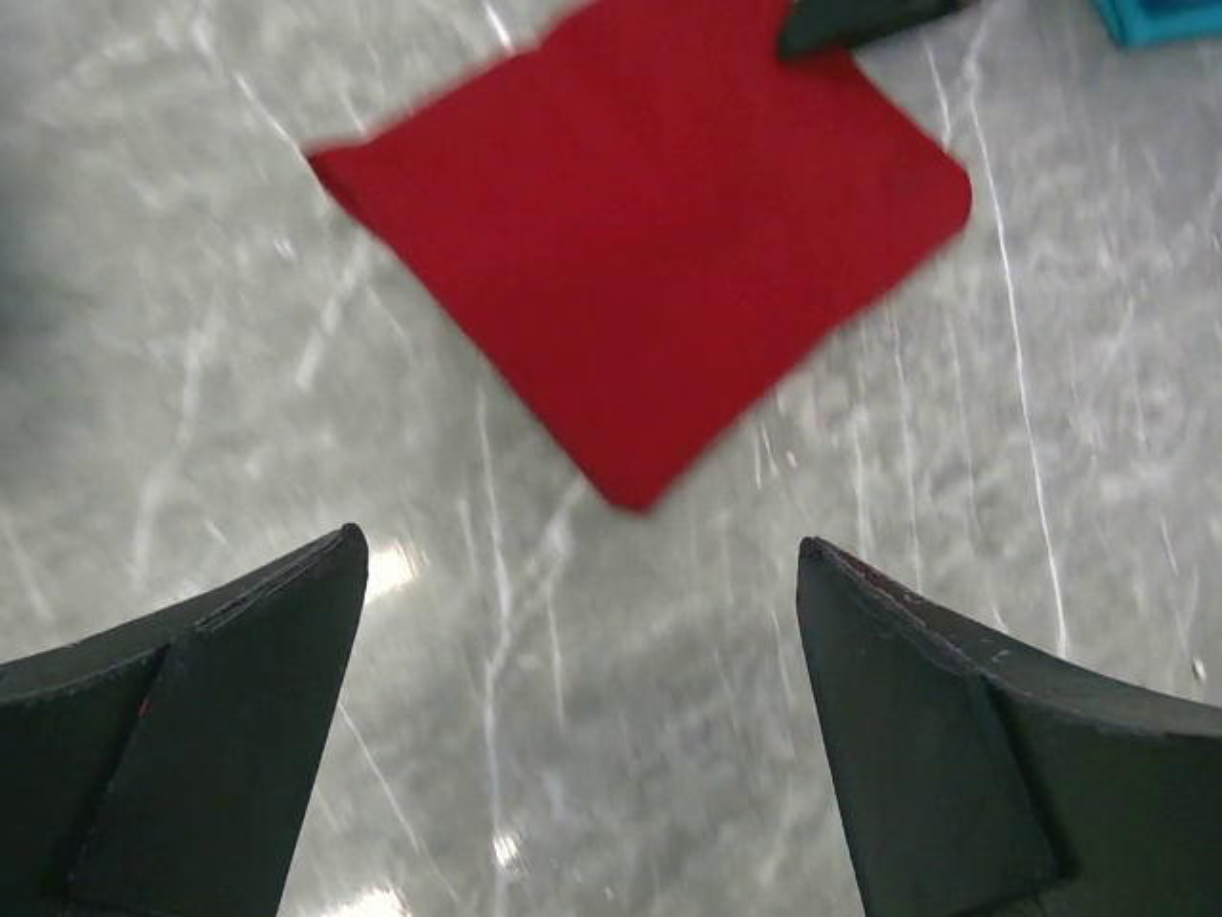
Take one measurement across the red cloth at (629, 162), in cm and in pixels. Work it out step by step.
Actual size ≈ 20.8 cm
Edges: (531, 52), (802, 356)
Apparent size = √((802 - 531)² + (356 - 52)²) = 407 px
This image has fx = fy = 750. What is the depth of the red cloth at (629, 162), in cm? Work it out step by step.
Distance = focal length · actual size / apparent size = 750 · 20.8 / 407 = 38.3 cm
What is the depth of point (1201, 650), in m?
0.388
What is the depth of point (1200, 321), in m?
0.440
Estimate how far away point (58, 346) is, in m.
0.309
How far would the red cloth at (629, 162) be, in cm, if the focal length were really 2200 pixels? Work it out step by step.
Distance = focal length · actual size / apparent size = 2200 · 20.8 / 407 = 112.4 cm
